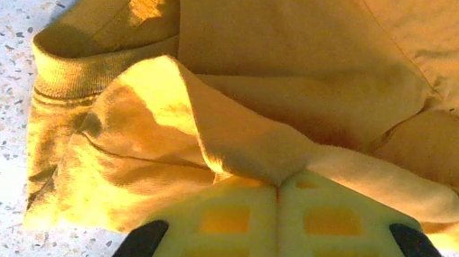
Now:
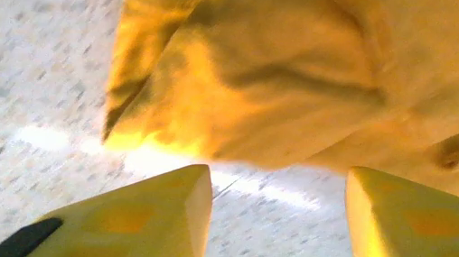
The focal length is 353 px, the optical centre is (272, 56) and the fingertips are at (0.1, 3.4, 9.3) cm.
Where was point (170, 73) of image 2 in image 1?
[68, 170]
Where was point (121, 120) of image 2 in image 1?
[33, 206]
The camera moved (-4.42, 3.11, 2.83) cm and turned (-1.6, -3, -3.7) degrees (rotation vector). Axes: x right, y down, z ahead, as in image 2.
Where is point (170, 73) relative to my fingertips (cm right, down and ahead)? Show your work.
Same point in image 1: (68, 170)
Lens distortion: small
With the camera's turn undone = (68, 170) rotated by (1.6, 3, 3.7) degrees = (87, 144)
Disparity in x = 87 − 170 = -83 px
Pixels from centre = 87 − 272 = -185 px
Depth = (focal length × move right − pixels from centre × move ahead) ÷ disparity = (353 × (-4.42) − (-185) × 2.83) ÷ (-83) = (-1560.26 − (-523.55)) ÷ (-83) = -1036.71 ÷ (-83) = 12.5 cm
Right of the camera = (x − centre x) × depth ÷ focal length = (170 − 272) × 12.5 ÷ 353 = -3.6 cm
Down from the camera = (y − centre y) × depth ÷ focal length = (73 − 56) × 12.5 ÷ 353 = 0.6 cm
Offset = (right, down, depth) − fingertips = (-3.6, 0.6, 12.5) − (0.1, 3.4, 9.3) = (-3.7, -2.8, 3.2) cm
Would the fingertips close on that exact spot? no
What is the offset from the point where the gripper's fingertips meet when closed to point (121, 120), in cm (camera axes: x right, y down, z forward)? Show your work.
Same point in image 1: (33, 206)
Lens distortion: small
With the camera's turn undone = (33, 206) rotated by (1.6, 3, 3.7) degrees = (53, 175)
Disparity in x = 53 − 121 = -68 px
Pixels from centre = 53 − 272 = -219 px
Depth = (focal length × move right − pixels from centre × move ahead) ÷ disparity = (353 × (-4.42) − (-219) × 2.83) ÷ (-68) = (-1560.26 − (-619.77)) ÷ (-68) = -940.49 ÷ (-68) = 13.8 cm
Right of the camera = (x − centre x) × depth ÷ focal length = (121 − 272) × 13.8 ÷ 353 = -5.9 cm
Down from the camera = (y − centre y) × depth ÷ focal length = (120 − 56) × 13.8 ÷ 353 = 2.5 cm
Offset = (right, down, depth) − fingertips = (-5.9, 2.5, 13.8) − (0.1, 3.4, 9.3) = (-6.0, -0.9, 4.5) cm
Would the fingertips close on that exact spot? no
